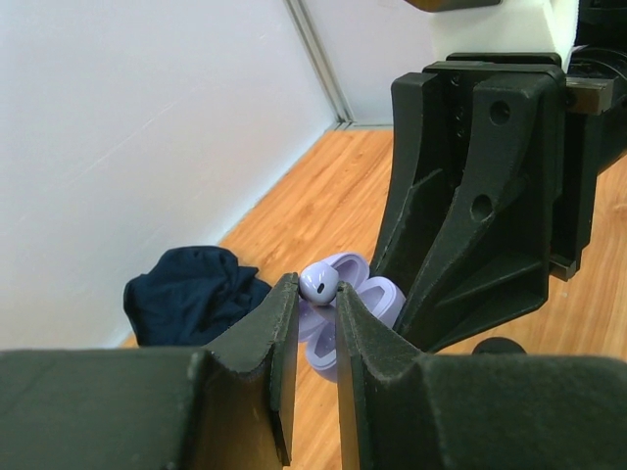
- Need the farther of the spot at (x=302, y=164) and the spot at (x=512, y=34) from the camera.
- the spot at (x=302, y=164)
- What's the straight distance from the spot at (x=446, y=96) over to the spot at (x=560, y=197) in metres?
- 0.061 m
- what is distance of the spot at (x=446, y=96) to the camera
Measure in metres.
- 0.157 m
- What distance separates the spot at (x=218, y=158) from the camera in metres?
- 0.732 m
- the spot at (x=301, y=170) further than 0.45 m from cam
(yes/no)
- yes
- Pick the farther one: the spot at (x=560, y=197) or the spot at (x=24, y=97).
- the spot at (x=24, y=97)
